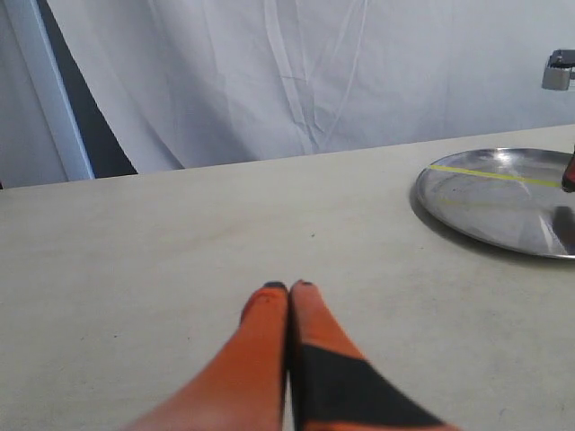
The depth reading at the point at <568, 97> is 80.6cm.
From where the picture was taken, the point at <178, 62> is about 73.3cm away.
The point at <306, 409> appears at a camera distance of 6.5cm.
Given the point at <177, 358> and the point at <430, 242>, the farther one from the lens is the point at <430, 242>.
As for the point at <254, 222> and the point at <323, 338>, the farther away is the point at <254, 222>.
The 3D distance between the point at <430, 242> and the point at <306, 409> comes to 41.7cm.
